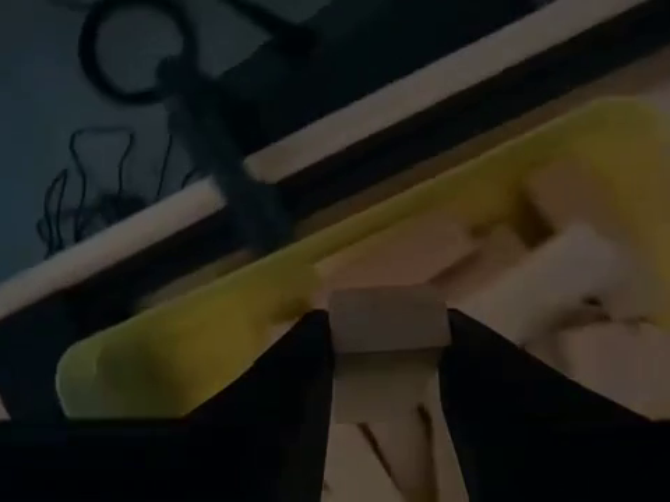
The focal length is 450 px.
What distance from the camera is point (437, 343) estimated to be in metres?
0.090

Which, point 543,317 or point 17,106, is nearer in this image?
point 543,317

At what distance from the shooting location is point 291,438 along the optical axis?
0.058 m

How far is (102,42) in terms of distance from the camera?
116.1cm

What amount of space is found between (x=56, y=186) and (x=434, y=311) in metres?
1.354

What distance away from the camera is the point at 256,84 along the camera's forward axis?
0.766ft

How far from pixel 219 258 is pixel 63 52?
1263 mm

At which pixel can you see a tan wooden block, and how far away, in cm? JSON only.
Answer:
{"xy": [385, 320], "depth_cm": 9.3}

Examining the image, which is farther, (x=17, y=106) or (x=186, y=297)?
(x=17, y=106)

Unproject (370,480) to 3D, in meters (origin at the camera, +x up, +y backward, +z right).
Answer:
(-0.104, -0.202, 0.016)

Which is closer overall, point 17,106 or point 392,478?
point 392,478

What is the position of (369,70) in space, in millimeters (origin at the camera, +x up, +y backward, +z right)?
(88, -221, 17)

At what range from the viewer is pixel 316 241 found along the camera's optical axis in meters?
0.175

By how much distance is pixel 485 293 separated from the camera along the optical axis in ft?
0.607

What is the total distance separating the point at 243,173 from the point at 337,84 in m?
0.067

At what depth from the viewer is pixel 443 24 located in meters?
0.213

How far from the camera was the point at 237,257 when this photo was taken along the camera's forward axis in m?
0.229

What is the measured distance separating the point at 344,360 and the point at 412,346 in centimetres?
1.4
